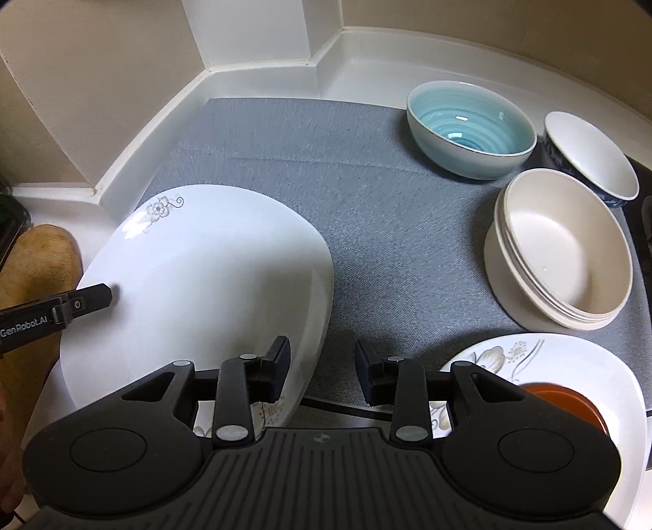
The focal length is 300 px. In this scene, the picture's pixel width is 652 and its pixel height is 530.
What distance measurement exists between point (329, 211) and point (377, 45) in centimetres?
31.9

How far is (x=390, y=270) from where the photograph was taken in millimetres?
213

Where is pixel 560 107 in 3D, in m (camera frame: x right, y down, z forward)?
(0.368, -0.258, 0.310)

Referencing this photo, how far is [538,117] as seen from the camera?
296mm

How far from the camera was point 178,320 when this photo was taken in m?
0.19

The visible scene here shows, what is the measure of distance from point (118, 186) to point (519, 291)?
0.35 m

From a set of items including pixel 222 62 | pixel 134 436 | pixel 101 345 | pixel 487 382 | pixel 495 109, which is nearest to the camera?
pixel 134 436

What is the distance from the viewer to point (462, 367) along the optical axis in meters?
0.09

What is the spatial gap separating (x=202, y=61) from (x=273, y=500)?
439 millimetres

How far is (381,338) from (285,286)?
0.233 feet

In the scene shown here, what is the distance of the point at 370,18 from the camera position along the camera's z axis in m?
0.32

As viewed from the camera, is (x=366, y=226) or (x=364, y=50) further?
(x=364, y=50)

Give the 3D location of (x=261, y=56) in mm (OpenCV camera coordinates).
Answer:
(-74, -261, 292)

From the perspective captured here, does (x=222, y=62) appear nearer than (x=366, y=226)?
No

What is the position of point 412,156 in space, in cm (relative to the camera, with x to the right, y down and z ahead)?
(8.2, -10.8, 25.9)

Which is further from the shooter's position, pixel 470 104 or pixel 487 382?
pixel 470 104

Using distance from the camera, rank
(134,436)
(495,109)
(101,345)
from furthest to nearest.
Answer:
(495,109) > (101,345) > (134,436)

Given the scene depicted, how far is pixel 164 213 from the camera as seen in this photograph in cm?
20.2

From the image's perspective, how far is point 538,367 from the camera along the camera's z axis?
149 millimetres

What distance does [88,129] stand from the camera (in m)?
0.20

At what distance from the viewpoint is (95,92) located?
18.4 cm

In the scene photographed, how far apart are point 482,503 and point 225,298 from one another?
0.588ft

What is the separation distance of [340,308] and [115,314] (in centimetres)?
17.3
